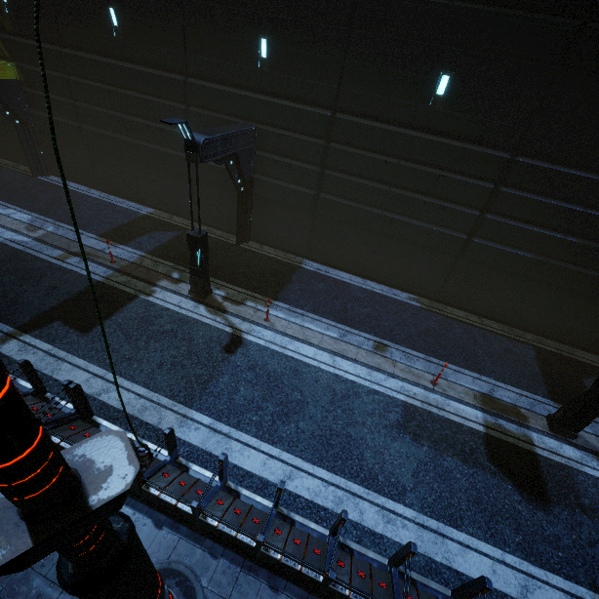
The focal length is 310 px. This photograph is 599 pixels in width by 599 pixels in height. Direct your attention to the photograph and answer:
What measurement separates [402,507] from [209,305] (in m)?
8.08

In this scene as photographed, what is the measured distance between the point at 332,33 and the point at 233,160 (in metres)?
5.04

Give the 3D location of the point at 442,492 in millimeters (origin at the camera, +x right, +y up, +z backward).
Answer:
(3301, -4445, -7165)

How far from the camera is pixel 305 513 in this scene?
6.44 metres

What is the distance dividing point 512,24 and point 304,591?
45.3ft

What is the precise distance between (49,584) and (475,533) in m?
7.95

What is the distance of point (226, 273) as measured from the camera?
12.6 metres

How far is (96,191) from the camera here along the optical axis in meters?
16.5

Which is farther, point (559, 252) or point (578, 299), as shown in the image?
point (578, 299)

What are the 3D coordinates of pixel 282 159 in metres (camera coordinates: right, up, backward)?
(-0.67, 5.51, -12.28)

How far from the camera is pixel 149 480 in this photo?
5897mm

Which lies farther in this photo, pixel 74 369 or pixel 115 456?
pixel 74 369

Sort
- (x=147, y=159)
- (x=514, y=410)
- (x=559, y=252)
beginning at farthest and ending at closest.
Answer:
(x=147, y=159)
(x=559, y=252)
(x=514, y=410)

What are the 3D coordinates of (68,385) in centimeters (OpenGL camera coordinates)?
(-473, -177, -648)

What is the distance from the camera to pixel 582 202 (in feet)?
31.6

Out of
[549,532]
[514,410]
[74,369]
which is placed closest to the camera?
[549,532]

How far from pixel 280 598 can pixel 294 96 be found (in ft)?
44.7

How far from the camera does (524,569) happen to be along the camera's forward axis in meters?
6.23

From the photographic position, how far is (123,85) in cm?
1293

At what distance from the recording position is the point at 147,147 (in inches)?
556

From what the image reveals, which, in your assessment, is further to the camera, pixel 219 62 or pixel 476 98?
pixel 219 62

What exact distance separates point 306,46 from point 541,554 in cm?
1490

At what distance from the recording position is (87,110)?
559 inches
